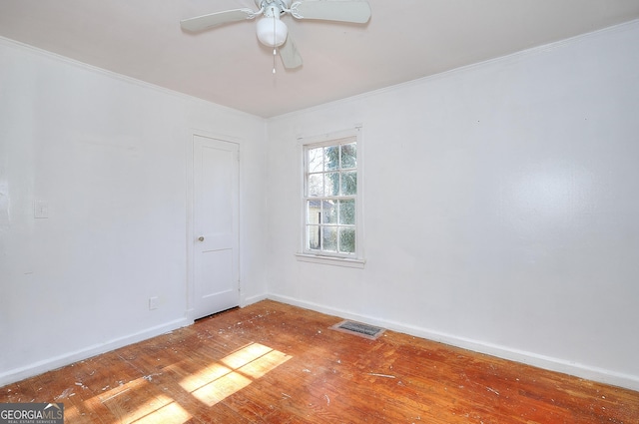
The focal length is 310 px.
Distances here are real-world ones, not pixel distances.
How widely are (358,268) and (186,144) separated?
7.94 ft

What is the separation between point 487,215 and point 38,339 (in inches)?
154

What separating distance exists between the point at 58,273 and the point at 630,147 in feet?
15.0

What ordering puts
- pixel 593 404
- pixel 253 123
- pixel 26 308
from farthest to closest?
pixel 253 123
pixel 26 308
pixel 593 404

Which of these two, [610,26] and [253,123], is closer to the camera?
[610,26]

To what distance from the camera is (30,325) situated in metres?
2.44

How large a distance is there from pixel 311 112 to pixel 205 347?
2939 millimetres

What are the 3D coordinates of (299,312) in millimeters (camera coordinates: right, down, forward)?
(-258, 1270, 3865)

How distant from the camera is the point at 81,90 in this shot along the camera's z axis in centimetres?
271

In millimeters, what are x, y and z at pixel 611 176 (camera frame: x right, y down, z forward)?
(2174, -268, 2285)

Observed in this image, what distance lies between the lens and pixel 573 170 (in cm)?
241

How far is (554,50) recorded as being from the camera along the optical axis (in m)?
2.46

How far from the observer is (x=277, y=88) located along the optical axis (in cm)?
328

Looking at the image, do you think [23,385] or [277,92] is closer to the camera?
[23,385]

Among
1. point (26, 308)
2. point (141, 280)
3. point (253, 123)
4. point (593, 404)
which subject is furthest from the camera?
point (253, 123)

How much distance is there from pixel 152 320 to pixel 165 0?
2850 mm

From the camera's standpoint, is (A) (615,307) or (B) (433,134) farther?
(B) (433,134)

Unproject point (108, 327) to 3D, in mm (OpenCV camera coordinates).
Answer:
(-1967, 1079, 2859)

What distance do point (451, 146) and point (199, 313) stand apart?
10.8 ft

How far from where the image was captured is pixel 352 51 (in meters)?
2.52

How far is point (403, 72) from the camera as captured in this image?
2922mm

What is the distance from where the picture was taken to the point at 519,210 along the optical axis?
8.59ft

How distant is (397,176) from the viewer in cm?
326
